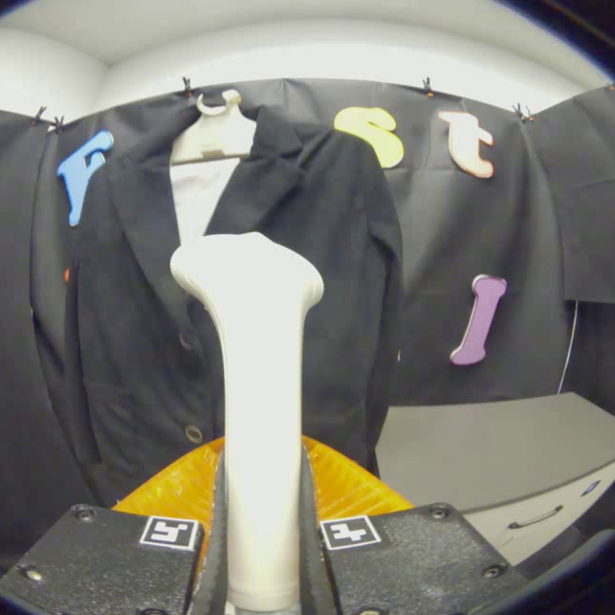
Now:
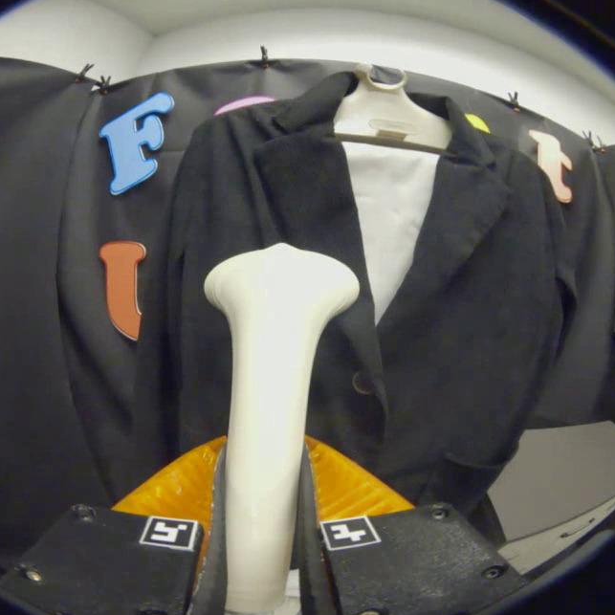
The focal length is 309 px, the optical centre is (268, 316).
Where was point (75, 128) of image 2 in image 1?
[36, 167]
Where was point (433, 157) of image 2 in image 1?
[235, 161]
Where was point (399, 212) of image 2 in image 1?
[204, 211]
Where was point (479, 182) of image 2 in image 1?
[268, 171]
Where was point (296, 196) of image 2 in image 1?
[132, 215]
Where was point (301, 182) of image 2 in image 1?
[136, 205]
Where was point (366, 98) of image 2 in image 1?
[202, 125]
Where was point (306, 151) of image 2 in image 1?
[142, 179]
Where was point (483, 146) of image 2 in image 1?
[288, 140]
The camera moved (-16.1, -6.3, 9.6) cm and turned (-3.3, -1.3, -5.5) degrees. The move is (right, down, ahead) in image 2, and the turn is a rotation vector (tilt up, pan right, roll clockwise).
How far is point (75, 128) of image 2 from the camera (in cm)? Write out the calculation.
Match in image 1: (36, 167)
Lens distortion: too large to triangulate
Depth ≈ 58.3 cm
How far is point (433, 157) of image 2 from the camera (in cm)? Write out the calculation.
Match in image 1: (235, 161)
Lens distortion: too large to triangulate
Depth ≈ 21.5 cm
